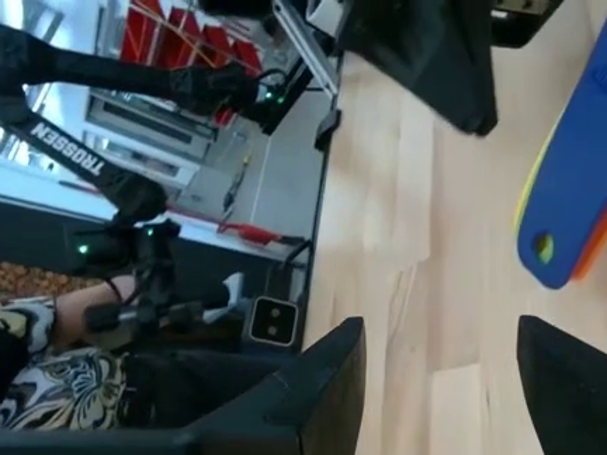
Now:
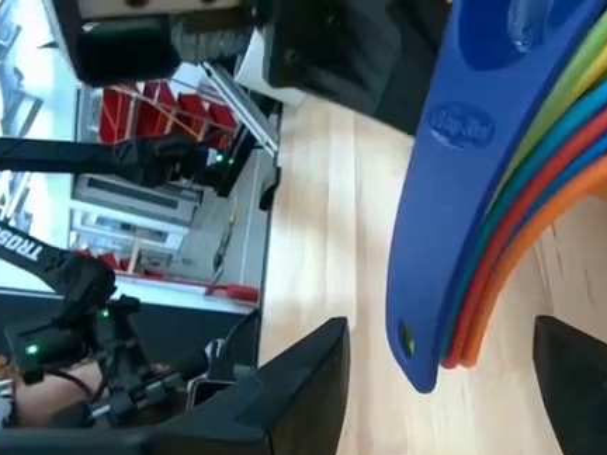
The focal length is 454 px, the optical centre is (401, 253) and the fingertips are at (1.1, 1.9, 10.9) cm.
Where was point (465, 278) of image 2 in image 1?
out of view
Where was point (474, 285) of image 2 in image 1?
out of view
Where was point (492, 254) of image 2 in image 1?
out of view
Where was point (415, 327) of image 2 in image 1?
[554, 237]
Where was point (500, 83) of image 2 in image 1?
out of view
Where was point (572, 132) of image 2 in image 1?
out of view
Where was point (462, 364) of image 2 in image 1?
[575, 279]
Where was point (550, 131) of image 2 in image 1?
out of view
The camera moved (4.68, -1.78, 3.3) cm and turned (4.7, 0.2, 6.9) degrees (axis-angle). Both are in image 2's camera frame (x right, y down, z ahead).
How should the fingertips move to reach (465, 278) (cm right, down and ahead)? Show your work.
Same point in image 1: out of view, so can't triangulate
Estimated depth: about 10.6 cm
Right of the camera = (x - centre x) * depth / focal length = (465 - 401) * 10.6 / 454 = 1.5 cm
Down from the camera = (y - centre y) * depth / focal length = (278 - 253) * 10.6 / 454 = 0.6 cm
From the fingertips = (right, down, depth) - fingertips = (1.5, 0.6, 10.6) - (1.1, 1.9, 10.9) = (0.4, -1.3, -0.3) cm
Would closing now pinch that exact spot? maybe
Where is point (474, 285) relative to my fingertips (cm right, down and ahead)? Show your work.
Same point in image 1: out of view, so can't triangulate
Estimated depth: about 10.9 cm
Right of the camera = (x - centre x) * depth / focal length = (474 - 401) * 10.9 / 454 = 1.8 cm
Down from the camera = (y - centre y) * depth / focal length = (285 - 253) * 10.9 / 454 = 0.8 cm
From the fingertips = (right, down, depth) - fingertips = (1.8, 0.8, 10.9) - (1.1, 1.9, 10.9) = (0.7, -1.1, 0.0) cm
Would closing now pinch that exact spot? maybe
